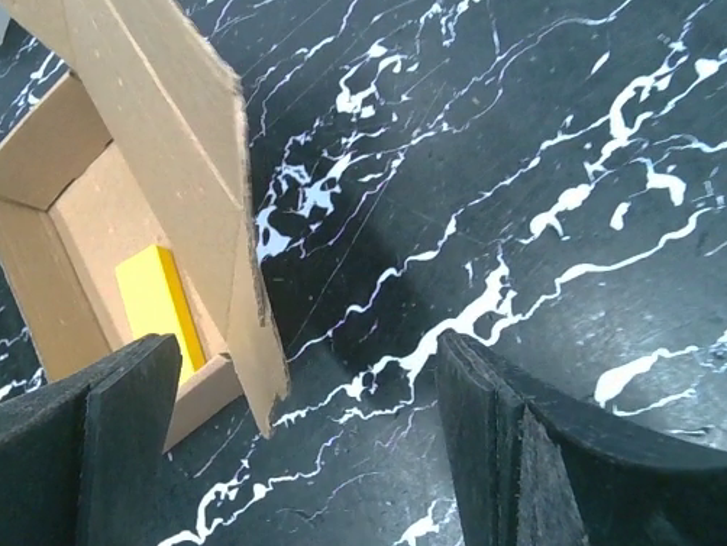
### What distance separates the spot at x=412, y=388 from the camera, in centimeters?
Around 25.0 cm.

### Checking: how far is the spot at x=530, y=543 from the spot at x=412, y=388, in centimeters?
Looks like 16.0 cm.

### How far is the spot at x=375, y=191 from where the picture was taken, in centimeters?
Looks like 27.8 cm.

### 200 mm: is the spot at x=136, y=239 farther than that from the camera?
yes

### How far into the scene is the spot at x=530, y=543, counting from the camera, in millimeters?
I'd estimate 90 mm.

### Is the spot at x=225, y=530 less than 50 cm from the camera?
yes

